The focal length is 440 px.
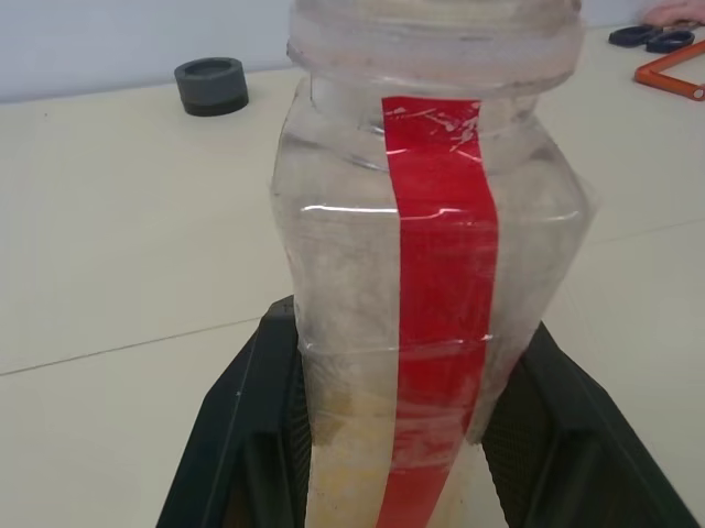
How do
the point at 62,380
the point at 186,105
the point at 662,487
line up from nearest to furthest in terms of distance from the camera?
the point at 662,487 < the point at 62,380 < the point at 186,105

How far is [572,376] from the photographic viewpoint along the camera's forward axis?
0.209 feet

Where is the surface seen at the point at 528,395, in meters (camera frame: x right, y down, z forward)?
(0.025, 0.019, 0.062)

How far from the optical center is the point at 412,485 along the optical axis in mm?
74

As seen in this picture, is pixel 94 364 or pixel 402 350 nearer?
pixel 402 350

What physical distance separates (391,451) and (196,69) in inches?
18.34

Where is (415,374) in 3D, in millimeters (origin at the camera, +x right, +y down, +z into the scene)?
(9, 16, 63)

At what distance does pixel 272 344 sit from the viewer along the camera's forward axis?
0.229 feet

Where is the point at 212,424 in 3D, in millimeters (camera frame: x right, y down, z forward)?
(-19, 22, 60)

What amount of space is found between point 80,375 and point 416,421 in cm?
19.2

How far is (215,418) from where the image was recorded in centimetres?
6.0

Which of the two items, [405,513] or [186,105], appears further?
[186,105]

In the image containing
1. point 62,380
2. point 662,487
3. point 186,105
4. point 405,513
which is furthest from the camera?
point 186,105

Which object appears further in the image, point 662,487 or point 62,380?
point 62,380

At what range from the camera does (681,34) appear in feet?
1.692

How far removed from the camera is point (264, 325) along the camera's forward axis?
74 mm

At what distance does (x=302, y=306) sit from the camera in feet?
0.216

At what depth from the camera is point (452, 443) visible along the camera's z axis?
70 millimetres

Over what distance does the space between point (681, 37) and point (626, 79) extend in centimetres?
14.4

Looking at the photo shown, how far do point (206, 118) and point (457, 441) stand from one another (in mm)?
426

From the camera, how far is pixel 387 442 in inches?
2.72

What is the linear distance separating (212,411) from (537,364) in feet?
0.156
